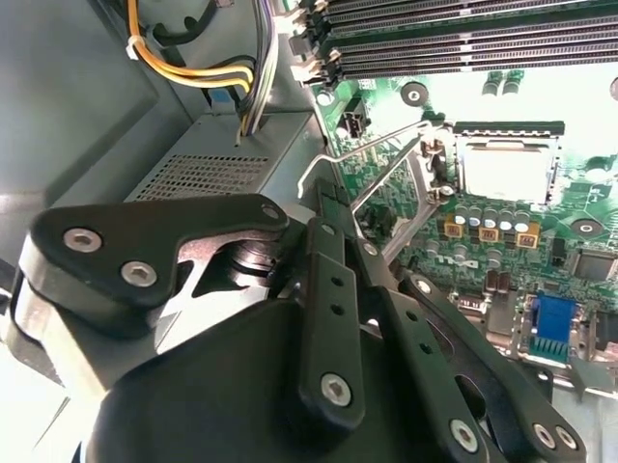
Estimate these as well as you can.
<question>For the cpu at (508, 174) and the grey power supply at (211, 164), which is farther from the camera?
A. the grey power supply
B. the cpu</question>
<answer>A</answer>
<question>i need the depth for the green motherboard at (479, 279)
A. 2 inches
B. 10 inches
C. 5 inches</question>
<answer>B</answer>
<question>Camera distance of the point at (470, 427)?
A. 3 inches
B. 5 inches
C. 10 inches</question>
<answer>A</answer>
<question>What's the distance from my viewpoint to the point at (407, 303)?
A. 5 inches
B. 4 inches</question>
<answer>B</answer>
